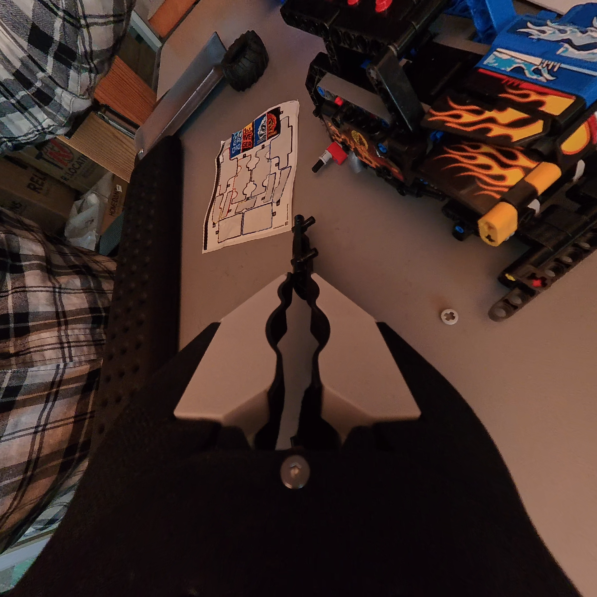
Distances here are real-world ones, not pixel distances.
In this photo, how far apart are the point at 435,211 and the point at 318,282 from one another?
0.088 m

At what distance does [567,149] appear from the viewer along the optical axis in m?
0.078

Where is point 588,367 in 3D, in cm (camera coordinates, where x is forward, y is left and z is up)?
(10.0, -11.6, -2.7)

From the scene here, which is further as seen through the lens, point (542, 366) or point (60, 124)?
point (60, 124)

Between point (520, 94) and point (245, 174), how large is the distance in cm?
22.3

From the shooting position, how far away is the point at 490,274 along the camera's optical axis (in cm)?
12.5

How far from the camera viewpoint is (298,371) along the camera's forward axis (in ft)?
0.537

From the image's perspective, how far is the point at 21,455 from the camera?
8.58 inches

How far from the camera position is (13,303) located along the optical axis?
0.788ft

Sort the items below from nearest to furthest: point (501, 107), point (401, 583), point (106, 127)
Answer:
point (401, 583)
point (501, 107)
point (106, 127)

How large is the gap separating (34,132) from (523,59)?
1.596 feet

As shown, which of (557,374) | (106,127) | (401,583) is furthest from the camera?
(106,127)

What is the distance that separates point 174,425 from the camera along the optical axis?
6.1 cm

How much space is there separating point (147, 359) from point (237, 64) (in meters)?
0.323

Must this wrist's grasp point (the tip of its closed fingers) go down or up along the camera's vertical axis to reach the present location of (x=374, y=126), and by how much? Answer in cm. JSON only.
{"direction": "up", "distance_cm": 6.3}

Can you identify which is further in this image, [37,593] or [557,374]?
[557,374]

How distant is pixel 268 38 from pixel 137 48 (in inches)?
172.73

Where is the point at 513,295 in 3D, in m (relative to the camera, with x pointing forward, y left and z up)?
(0.108, -0.093, 0.001)

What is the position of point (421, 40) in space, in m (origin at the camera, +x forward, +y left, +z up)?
(0.098, -0.048, 0.101)

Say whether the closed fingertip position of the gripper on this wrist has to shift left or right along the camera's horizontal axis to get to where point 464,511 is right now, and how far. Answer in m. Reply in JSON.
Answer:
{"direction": "right", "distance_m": 0.029}

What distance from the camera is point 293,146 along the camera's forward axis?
0.745 feet

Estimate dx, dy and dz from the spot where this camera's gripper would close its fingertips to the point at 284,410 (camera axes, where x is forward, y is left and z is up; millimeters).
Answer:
(9, 10, -87)

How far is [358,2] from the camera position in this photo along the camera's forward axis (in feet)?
0.329

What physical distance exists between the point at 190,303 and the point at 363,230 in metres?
0.172

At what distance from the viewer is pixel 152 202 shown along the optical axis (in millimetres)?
296

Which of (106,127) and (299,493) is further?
(106,127)

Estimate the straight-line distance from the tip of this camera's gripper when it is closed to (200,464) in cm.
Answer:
11.5
